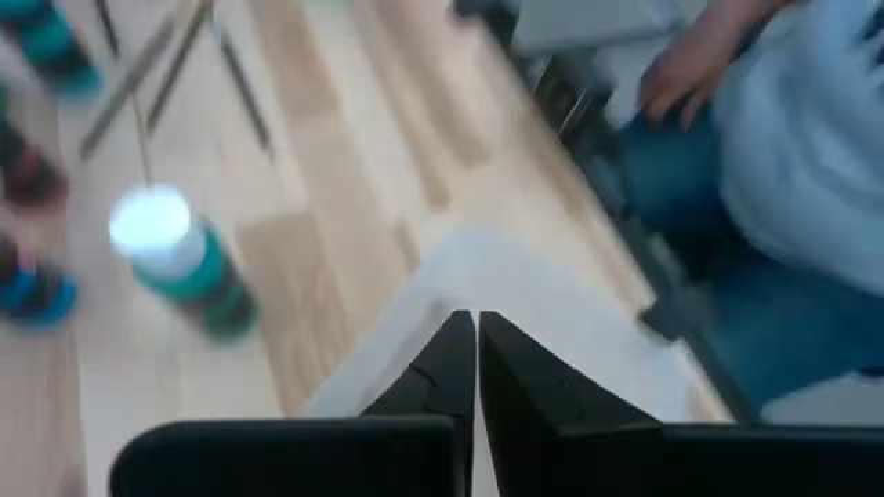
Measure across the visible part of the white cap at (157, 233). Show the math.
Real size: about 2.6 cm
Edge pixels: (122, 254), (191, 214)
Apparent size = sqrt((191 - 122)^2 + (254 - 214)^2) = 80 px
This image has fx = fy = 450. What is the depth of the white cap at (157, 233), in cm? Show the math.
Distance = focal length * real size / apparent size = 450 * 2.6 / 80 = 14.6 cm
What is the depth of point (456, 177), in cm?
30.8
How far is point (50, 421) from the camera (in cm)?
20.9
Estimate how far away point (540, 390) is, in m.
0.07
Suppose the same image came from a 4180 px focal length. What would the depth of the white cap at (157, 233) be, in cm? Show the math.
Distance = focal length * real size / apparent size = 4180 * 2.6 / 80 = 135.8 cm
